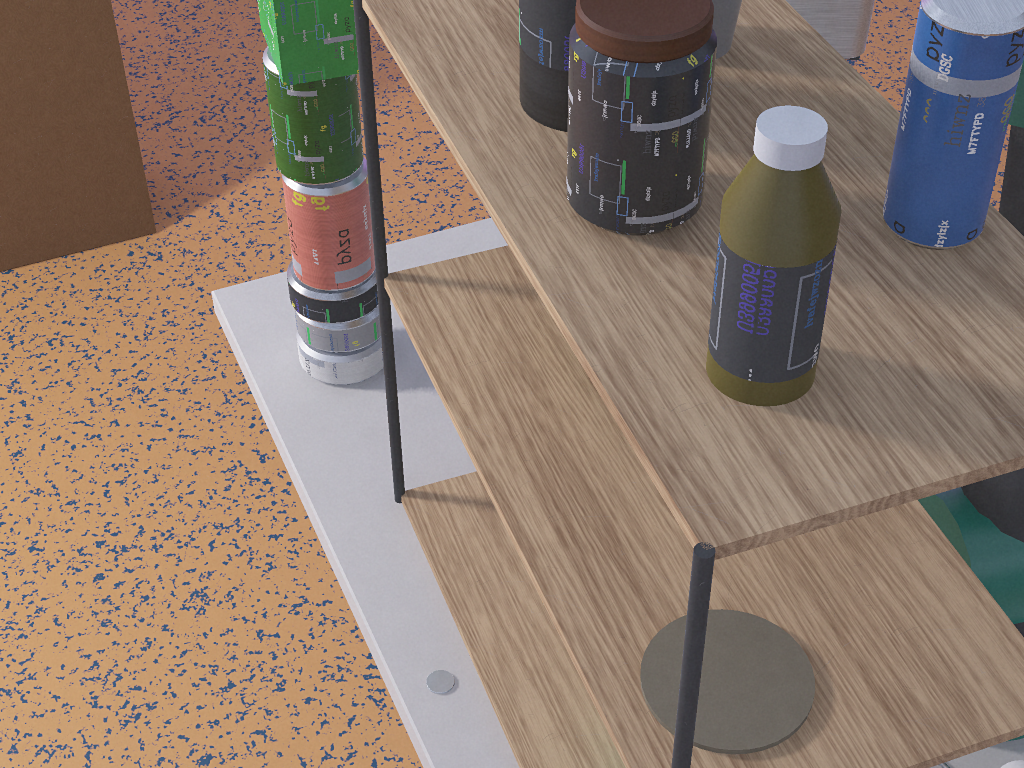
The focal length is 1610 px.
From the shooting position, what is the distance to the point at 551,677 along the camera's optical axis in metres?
1.22

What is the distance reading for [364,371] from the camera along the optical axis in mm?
1473

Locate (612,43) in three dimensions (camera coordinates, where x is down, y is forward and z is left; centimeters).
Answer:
(-16.5, 77.7, -4.9)

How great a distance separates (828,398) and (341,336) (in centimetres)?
74.9

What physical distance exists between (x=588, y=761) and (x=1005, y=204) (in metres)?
0.49

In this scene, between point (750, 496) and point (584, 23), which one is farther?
point (584, 23)

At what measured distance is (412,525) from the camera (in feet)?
4.42

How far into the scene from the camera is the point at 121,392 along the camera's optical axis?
2748mm

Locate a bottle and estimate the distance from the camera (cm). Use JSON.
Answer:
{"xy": [774, 263], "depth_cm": 69.8}

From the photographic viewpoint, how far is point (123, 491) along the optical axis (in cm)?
257.5

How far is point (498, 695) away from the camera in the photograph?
3.973 feet

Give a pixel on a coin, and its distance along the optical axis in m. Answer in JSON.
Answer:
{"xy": [440, 682], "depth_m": 1.229}

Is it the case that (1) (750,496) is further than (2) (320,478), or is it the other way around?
(2) (320,478)

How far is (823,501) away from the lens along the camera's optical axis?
2.329 feet

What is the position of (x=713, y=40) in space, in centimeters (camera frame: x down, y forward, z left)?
(-17.2, 80.3, -10.1)

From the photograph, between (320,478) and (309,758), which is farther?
(309,758)

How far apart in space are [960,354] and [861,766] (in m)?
0.25

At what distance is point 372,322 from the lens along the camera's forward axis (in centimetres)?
144.9

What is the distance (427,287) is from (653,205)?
389mm
